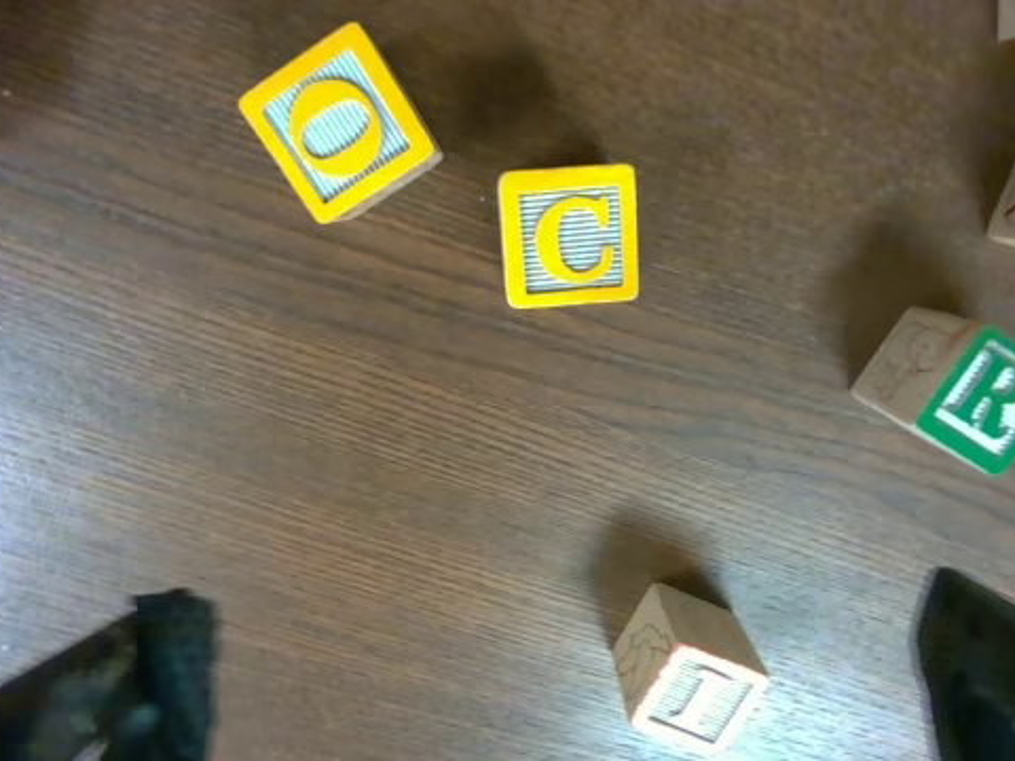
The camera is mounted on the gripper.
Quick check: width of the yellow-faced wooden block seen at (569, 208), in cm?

3.0 cm

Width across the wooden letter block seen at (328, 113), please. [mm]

30 mm

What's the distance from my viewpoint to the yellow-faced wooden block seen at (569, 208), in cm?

15.1 cm

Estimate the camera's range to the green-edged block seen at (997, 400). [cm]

17.0 cm

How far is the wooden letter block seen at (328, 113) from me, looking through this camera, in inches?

5.6 in

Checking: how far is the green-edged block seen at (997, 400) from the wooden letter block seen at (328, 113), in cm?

17.1 cm

